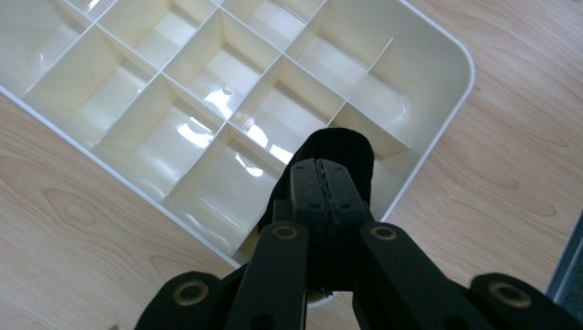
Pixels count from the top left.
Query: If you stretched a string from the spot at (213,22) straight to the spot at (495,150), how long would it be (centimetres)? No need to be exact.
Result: About 27 centimetres, straight-line.
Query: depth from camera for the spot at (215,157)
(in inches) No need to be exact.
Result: I'd say 9 inches.
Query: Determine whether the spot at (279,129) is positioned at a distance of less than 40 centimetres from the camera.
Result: Yep.
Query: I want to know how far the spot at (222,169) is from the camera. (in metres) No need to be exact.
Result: I'd say 0.24 metres.
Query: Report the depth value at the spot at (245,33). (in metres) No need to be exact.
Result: Estimated at 0.23 metres.
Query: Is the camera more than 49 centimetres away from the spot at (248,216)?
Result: Nope.
